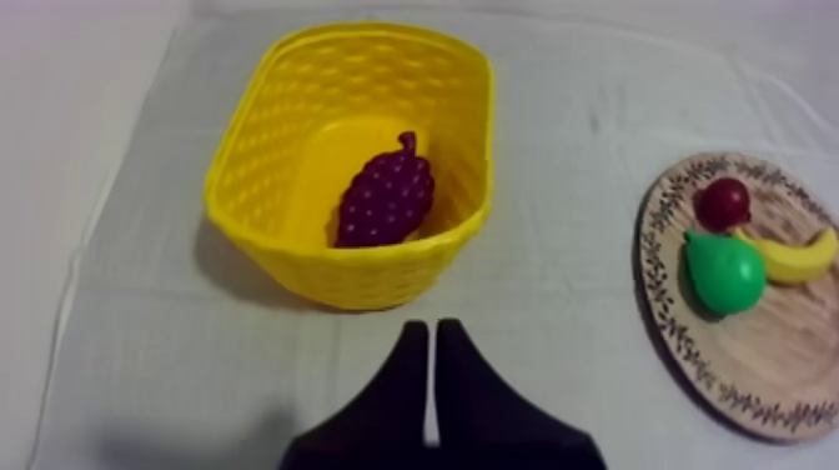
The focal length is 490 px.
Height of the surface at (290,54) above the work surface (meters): 0.099
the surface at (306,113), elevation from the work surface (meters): 0.030
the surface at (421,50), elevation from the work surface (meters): 0.088
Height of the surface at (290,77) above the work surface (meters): 0.077
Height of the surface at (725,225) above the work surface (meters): 0.017
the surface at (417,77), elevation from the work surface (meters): 0.058
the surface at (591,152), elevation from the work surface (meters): 0.000
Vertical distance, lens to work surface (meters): 0.358
